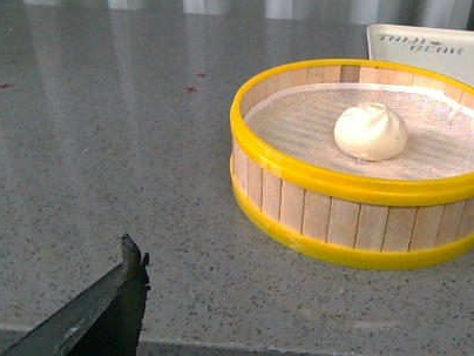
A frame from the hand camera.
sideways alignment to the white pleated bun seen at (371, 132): right by 4.8 cm
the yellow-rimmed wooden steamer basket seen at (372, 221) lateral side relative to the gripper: right
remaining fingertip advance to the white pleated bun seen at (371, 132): 24.3 cm
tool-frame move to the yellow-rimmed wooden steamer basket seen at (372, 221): right by 3.7 cm, then down by 9.5 cm, then forward by 15.2 cm
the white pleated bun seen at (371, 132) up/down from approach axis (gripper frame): down by 7.8 cm
